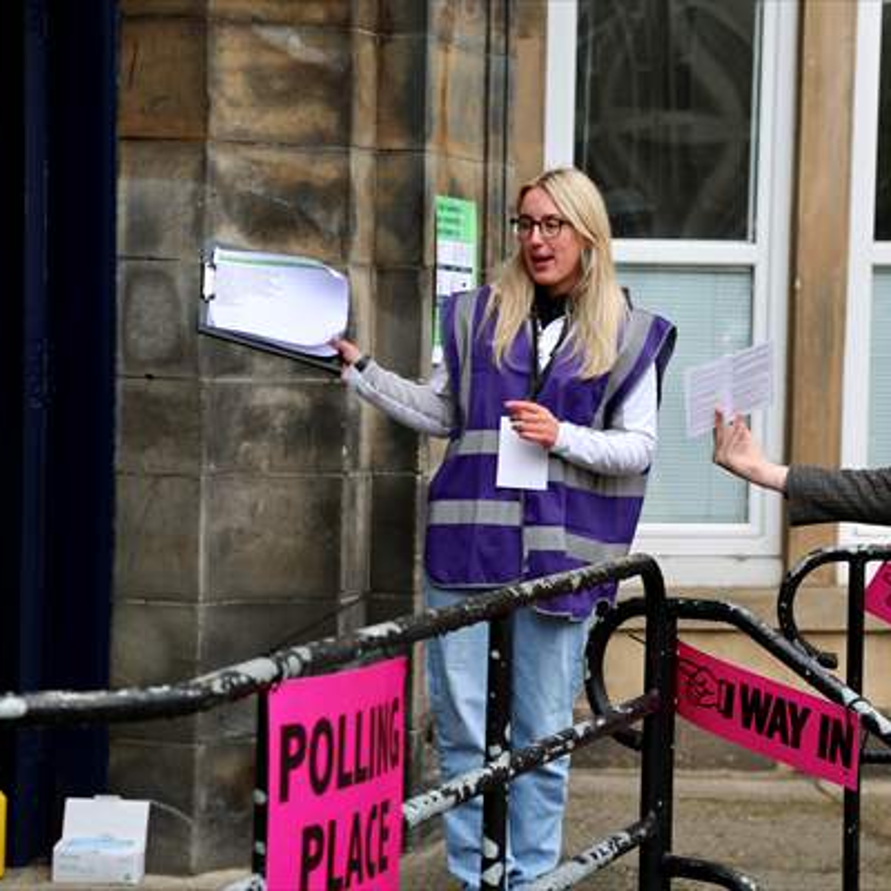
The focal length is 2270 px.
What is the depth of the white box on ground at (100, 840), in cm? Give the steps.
Edges: (53, 847), (147, 847)
Actual size ≈ 25.1 cm
Size in pixels = 147 - 53 = 94 px
Distance from the camera = focal length * actual size / size in pixels = 2270 * 25.1 / 94 = 606.1 cm
